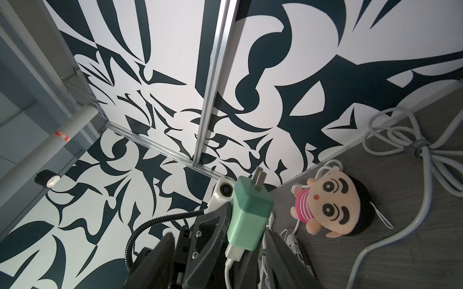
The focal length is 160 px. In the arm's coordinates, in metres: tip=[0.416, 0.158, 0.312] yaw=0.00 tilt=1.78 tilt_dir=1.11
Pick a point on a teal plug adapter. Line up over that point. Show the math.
Teal plug adapter: at (248, 215)
Where the gripper would land: below the image
Gap right in the image ≈ 0.010 m
Gap up in the image ≈ 0.029 m
Image right, in the arm's axes = (cos(yaw), sin(yaw)) = (cos(0.00), sin(0.00)) = (1.000, 0.000)
Image up, in the arm's axes = (-sin(yaw), cos(yaw)) = (0.000, 1.000)
Move = gap right * image right + gap up * image up = 0.010 * (1.000, 0.000) + 0.029 * (0.000, 1.000) = (0.010, 0.029) m
Target = tip + move = (0.416, 0.158) + (0.010, 0.029) = (0.426, 0.187) m
Length of the move = sqrt(0.010^2 + 0.029^2) = 0.031 m
Lined up before moving (within 0.02 m)? 0.031 >= 0.02, so no
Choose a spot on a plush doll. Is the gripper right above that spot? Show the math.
Plush doll: at (333, 207)
Where the gripper would land: below the image
Gap right in the image ≈ 0.044 m
Gap up in the image ≈ 0.211 m
Image right, in the arm's axes = (cos(yaw), sin(yaw)) = (cos(0.00), sin(0.00)) = (1.000, 0.000)
Image up, in the arm's axes = (-sin(yaw), cos(yaw)) = (0.000, 1.000)
Move = gap right * image right + gap up * image up = 0.044 * (1.000, 0.000) + 0.211 * (0.000, 1.000) = (0.044, 0.211) m
Target = tip + move = (0.416, 0.158) + (0.044, 0.211) = (0.460, 0.369) m
Length of the move = sqrt(0.044^2 + 0.211^2) = 0.216 m
Lined up (within 0.02 m)? 0.216 >= 0.02, so no
